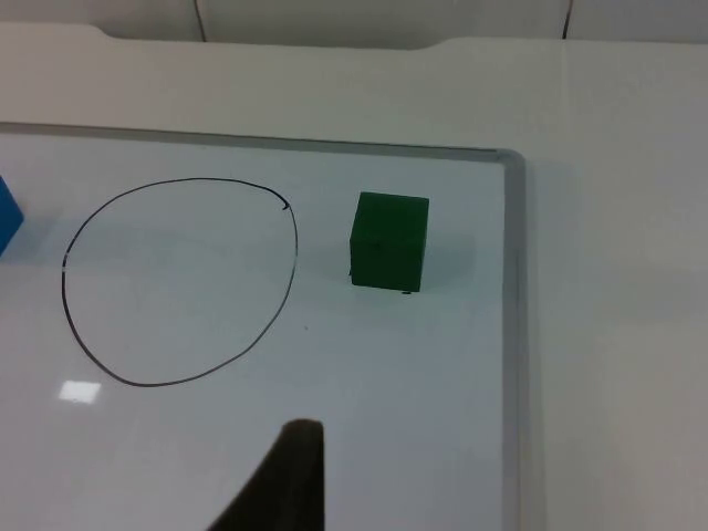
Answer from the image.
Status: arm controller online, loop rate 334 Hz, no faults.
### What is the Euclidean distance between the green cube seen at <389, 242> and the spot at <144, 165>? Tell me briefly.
Roughly 26.3 centimetres.

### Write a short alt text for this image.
A green block beside a black outline drawn on a whiteboard.

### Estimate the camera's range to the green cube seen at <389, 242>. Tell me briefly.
The depth is 44.5 centimetres.

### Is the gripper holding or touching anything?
Nothing that can be seen

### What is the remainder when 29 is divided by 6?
The remainder is 5.

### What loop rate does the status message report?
334 Hz

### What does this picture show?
A green block sits on a whiteboard next to a hand-drawn black loop, with part of a blue object at the left edge and a dark gripper tip at the bottom.

